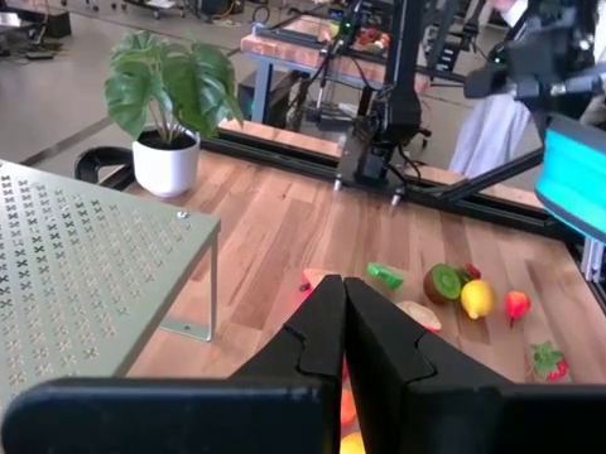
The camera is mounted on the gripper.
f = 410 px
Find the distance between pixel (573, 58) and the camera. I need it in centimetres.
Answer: 38.8
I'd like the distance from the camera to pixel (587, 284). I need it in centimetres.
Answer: 63.3
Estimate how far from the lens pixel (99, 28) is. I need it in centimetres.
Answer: 492.4
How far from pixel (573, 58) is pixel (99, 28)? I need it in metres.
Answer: 5.750
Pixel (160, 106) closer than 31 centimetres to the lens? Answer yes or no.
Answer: No.
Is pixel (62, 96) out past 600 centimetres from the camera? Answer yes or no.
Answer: No.
